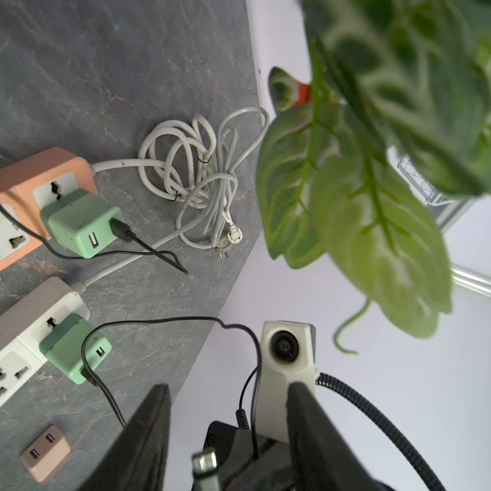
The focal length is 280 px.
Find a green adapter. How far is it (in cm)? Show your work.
Position in the image: (77, 217)
Edge pixels: (52, 203), (113, 240)
Size in the image = sqrt((113 - 52)^2 + (240 - 203)^2) = 71 px
Physical size ≈ 5.2 cm
Distance = focal length * physical size / size in the image = 280 * 5.2 / 71 = 20.5 cm
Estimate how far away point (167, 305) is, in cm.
48.5
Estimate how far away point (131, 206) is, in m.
0.326
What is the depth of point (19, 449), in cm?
31.0
